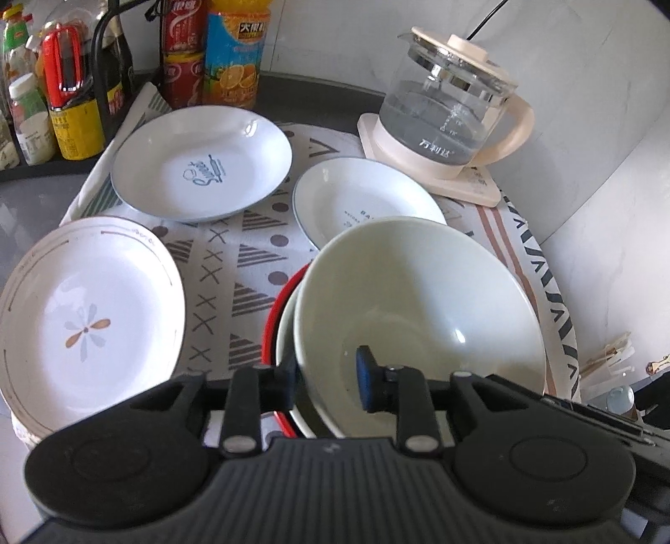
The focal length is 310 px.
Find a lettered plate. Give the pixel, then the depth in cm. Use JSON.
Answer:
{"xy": [369, 201], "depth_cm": 35.7}

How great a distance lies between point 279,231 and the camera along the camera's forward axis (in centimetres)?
31.1

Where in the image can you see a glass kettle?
(452, 105)

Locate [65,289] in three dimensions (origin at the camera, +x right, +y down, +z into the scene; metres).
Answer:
(-0.245, 0.009, 0.211)

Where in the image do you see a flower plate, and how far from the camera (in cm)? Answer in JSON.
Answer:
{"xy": [92, 322], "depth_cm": 20.8}

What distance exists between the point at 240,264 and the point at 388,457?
24.7 cm

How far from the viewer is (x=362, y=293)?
19.7 centimetres

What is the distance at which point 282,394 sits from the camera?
0.10 metres

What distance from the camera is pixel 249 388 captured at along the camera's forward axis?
84mm

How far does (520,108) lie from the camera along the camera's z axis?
31.5 cm

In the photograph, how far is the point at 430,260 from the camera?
200mm

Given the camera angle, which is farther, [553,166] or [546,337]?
[553,166]

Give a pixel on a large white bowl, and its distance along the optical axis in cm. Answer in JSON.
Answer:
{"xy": [419, 293], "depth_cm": 21.1}

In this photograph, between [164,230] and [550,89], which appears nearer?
[164,230]

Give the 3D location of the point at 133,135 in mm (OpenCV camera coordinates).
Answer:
(-232, -170, 284)

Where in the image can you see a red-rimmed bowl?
(268, 331)

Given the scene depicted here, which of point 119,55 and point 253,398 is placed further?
point 119,55

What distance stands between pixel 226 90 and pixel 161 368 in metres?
0.36

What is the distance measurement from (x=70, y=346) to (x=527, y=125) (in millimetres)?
584

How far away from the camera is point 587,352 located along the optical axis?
717 millimetres

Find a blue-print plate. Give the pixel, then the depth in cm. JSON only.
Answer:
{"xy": [201, 163], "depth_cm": 33.1}

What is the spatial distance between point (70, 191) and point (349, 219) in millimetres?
348

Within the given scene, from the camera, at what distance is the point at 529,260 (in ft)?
1.32
